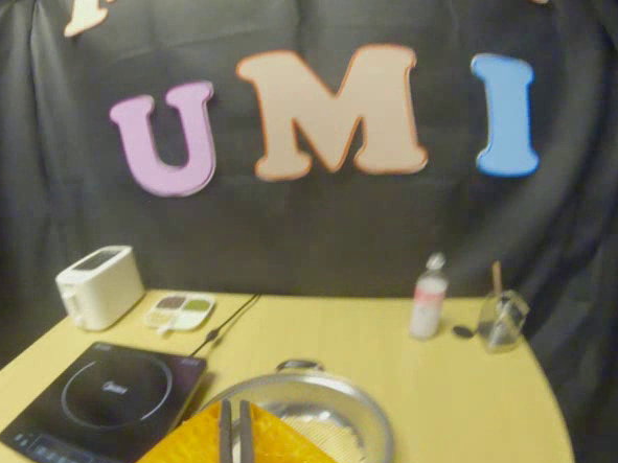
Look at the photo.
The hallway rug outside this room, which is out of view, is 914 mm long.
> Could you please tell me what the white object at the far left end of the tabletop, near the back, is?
It appears to be a white toaster.
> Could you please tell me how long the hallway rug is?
The hallway rug is stated to be 914 mm long.
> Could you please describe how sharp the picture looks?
The picture looks rather soft and slightly blurry, without crisp fine detail.
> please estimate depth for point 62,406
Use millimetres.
Roughly 309 millimetres from the viewpoint.
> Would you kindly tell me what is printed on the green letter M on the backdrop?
The letter M is actually a peach or beige colour rather than green, and nothing appears to be printed on it.
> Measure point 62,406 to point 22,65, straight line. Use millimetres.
Approximately 1086 millimetres.
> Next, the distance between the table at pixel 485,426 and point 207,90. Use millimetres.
They're about 903 millimetres apart.
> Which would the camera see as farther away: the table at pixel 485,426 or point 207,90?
Point 207,90 sits farther back.
